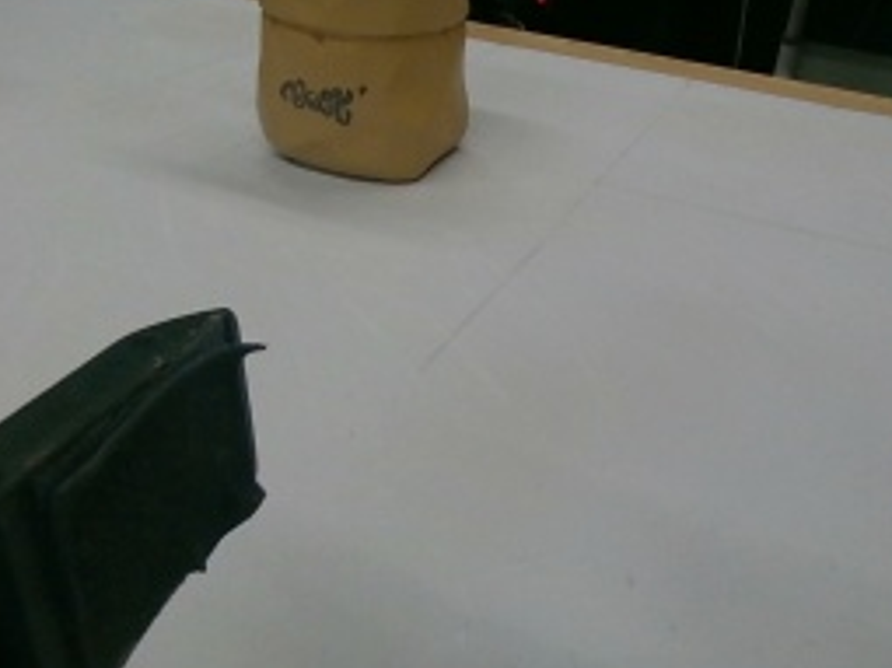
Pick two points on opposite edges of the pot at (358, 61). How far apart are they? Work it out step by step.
Physical size ≈ 7.6 cm
Edge pixels: (260, 38), (463, 38)
Apparent size = 463 - 260 = 203 px
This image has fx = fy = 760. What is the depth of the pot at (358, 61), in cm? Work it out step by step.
Distance = focal length × physical size / apparent size = 760 × 7.6 / 203 = 28.5 cm
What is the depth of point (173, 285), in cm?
23.9
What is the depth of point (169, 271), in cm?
24.6
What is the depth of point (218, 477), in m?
0.077
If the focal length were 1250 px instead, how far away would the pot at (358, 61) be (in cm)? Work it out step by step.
Distance = focal length × physical size / apparent size = 1250 × 7.6 / 203 = 46.8 cm
